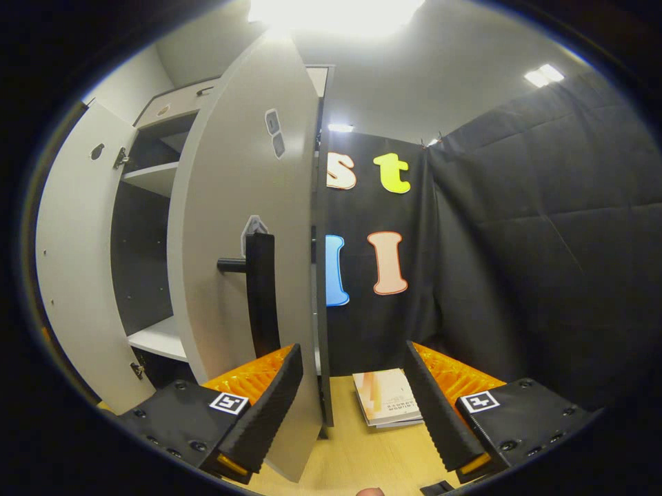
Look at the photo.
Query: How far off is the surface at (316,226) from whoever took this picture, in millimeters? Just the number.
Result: 345
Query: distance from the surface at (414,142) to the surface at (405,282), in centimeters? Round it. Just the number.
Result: 96
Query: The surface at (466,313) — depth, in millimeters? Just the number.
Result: 780
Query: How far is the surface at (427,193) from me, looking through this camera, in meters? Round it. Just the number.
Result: 1.05
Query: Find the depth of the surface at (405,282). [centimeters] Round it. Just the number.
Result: 95
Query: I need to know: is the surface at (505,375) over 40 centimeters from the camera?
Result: Yep
